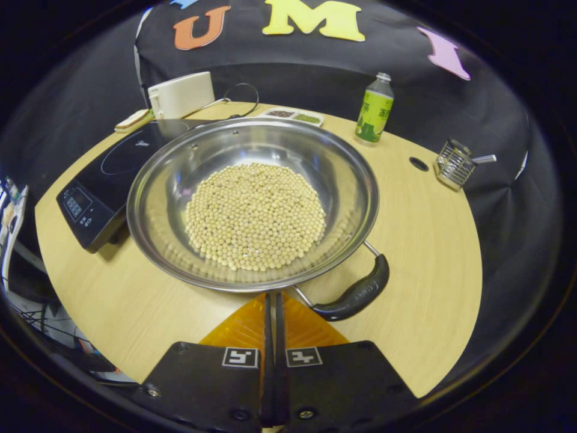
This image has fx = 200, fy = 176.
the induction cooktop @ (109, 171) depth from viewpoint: 213 mm
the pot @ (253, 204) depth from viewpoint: 221 mm
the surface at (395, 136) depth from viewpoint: 475 mm
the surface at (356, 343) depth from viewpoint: 67 mm
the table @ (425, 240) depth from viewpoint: 231 mm
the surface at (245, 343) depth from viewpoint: 75 mm
